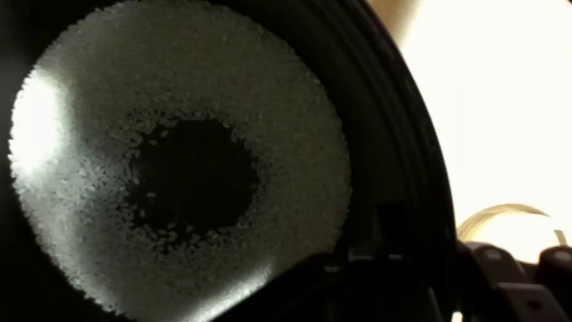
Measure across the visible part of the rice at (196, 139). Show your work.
Real size ≈ 15.0 cm
Edges: (35, 233), (311, 73)
Size in the image = sqrt((311 - 35)^2 + (233 - 73)^2) = 319 px
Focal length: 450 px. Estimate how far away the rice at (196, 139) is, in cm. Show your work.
Depth = focal length * real size / size in the image = 450 * 15.0 / 319 = 21.2 cm
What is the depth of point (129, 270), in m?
0.22
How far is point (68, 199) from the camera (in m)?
0.21
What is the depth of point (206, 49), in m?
0.20
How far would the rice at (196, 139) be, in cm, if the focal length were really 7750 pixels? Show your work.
Depth = focal length * real size / size in the image = 7750 * 15.0 / 319 = 364.4 cm
